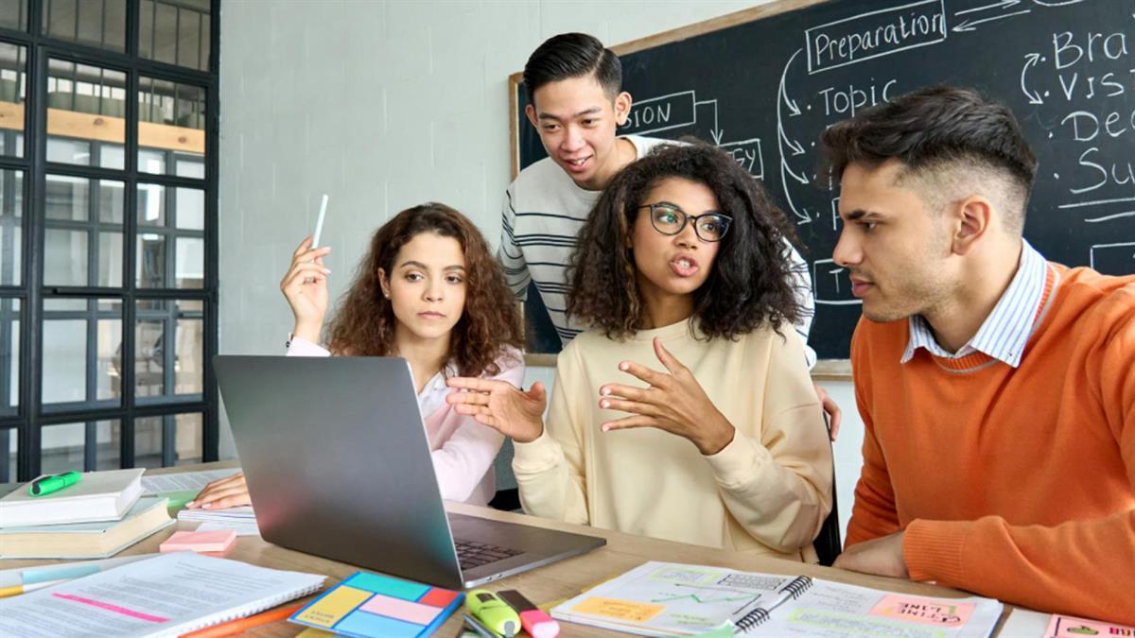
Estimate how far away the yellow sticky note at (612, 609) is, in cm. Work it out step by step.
Endpoints: (575, 604), (658, 613)
Physical size ~ 7.6 cm
Apparent size = sqrt((658 - 575)**2 + (613 - 604)**2) = 83 px
Focal length ~ 860 px
Distance = focal length * physical size / apparent size = 860 * 7.6 / 83 = 78.7 cm
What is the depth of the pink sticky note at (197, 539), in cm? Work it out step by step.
Endpoints: (161, 543), (235, 540)
Physical size ~ 9.7 cm
Apparent size = sqrt((235 - 161)**2 + (543 - 540)**2) = 74 px
Distance = focal length * physical size / apparent size = 860 * 9.7 / 74 = 112.7 cm
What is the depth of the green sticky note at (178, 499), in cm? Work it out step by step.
Endpoints: (159, 496), (198, 492)
Physical size ~ 6.4 cm
Apparent size = sqrt((198 - 159)**2 + (496 - 492)**2) = 39 px
Distance = focal length * physical size / apparent size = 860 * 6.4 / 39 = 141.1 cm
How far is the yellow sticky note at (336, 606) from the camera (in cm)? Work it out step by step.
Endpoints: (291, 619), (372, 593)
Physical size ~ 8.1 cm
Apparent size = sqrt((372 - 291)**2 + (619 - 593)**2) = 85 px
Distance = focal length * physical size / apparent size = 860 * 8.1 / 85 = 82.0 cm
